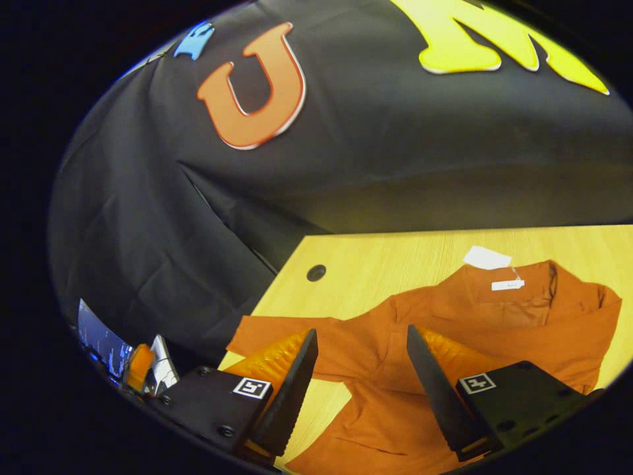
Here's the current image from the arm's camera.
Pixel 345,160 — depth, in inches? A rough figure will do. I'd estimate 14 in.
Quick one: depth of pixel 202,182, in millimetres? The depth is 598 mm.
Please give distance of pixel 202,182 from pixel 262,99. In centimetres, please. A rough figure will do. Roughly 39 cm.
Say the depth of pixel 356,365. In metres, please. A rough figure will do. Roughly 0.28 m from the viewpoint.
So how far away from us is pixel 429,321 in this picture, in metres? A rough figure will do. 0.27 m.
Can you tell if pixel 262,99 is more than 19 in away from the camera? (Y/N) N.
